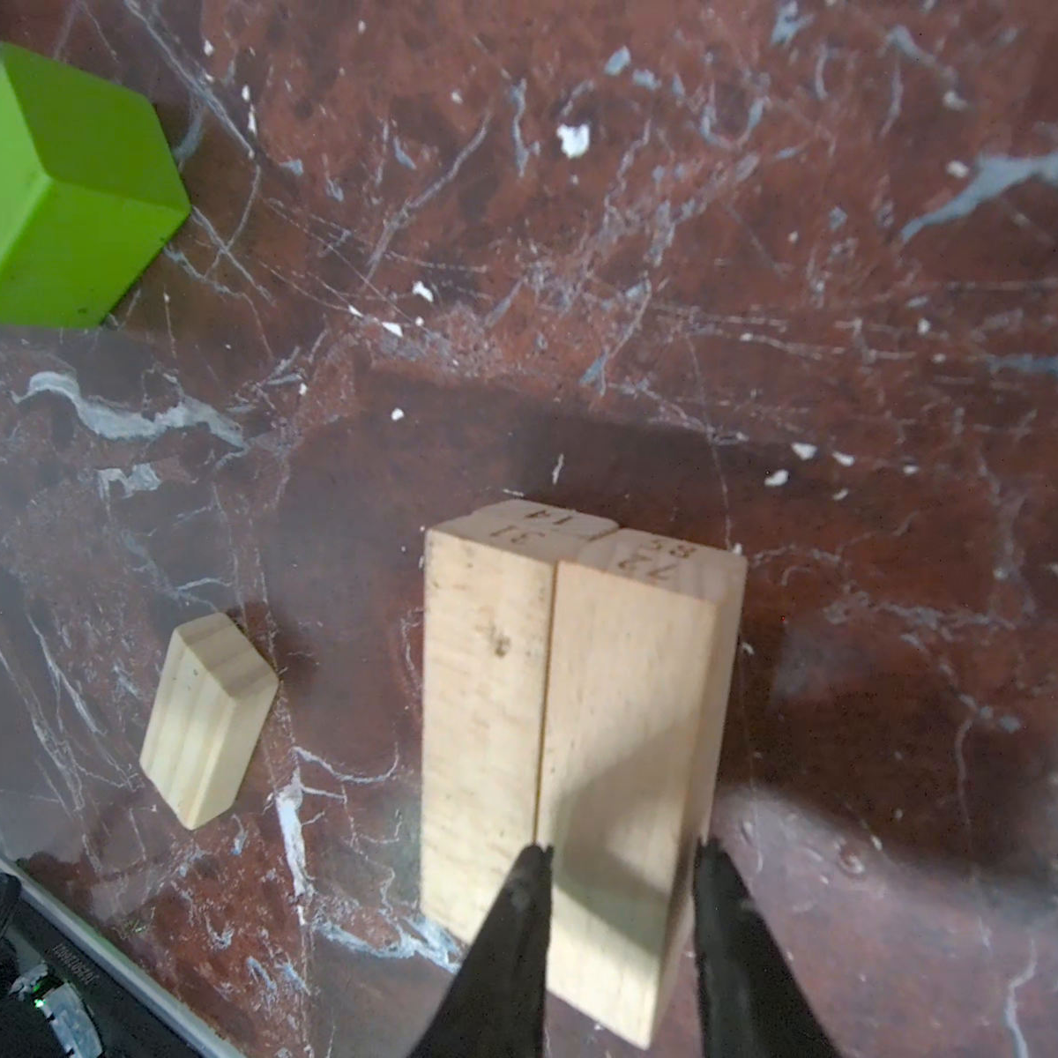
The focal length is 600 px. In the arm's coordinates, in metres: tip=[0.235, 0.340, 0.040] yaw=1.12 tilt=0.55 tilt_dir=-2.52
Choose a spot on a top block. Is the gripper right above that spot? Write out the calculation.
Top block: at (642, 733)
Where the gripper would land: (609, 870)
Error right in the image ≈ 0.005 m
Error up in the image ≈ 0.024 m
Image right, in the arm's axes = (cos(yaw), sin(yaw)) = (cos(1.12), sin(1.12)) = (0.436, 0.900)
Image up, in the arm's axes = (-sin(yaw), cos(yaw)) = (-0.900, 0.436)
Move = error right * image right + error up * image up = 0.005 * (0.436, 0.900) + 0.024 * (-0.900, 0.436) = (-0.019, 0.015) m
Goal = tip + move = (0.235, 0.340) + (-0.019, 0.015) = (0.216, 0.355) m
Length of the move = sqrt((-0.019)^2 + 0.015^2) = 0.024 m
Lined up (within 0.02 m)? 0.024 >= 0.02, so no
